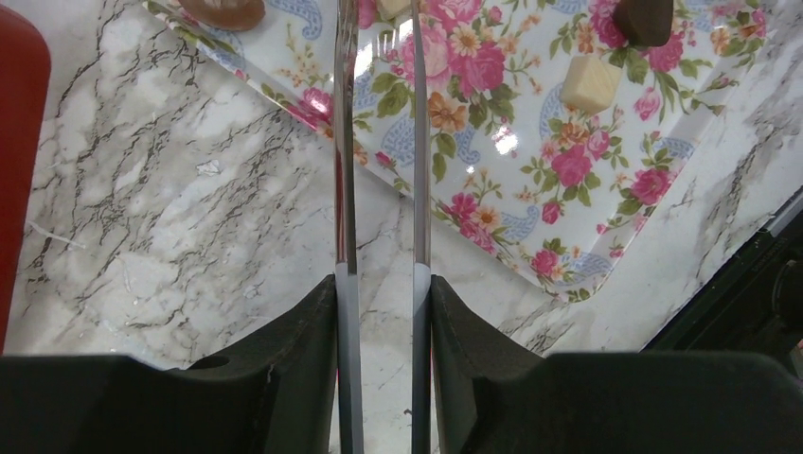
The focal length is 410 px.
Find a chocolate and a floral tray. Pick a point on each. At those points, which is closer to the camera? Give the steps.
Chocolate: at (645, 23), depth ≈ 22.3 cm
Floral tray: at (553, 175), depth ≈ 24.5 cm
Depths: 22.3 < 24.5
Answer: chocolate
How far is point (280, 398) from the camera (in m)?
0.064
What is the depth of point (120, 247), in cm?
20.6
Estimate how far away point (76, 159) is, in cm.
19.7
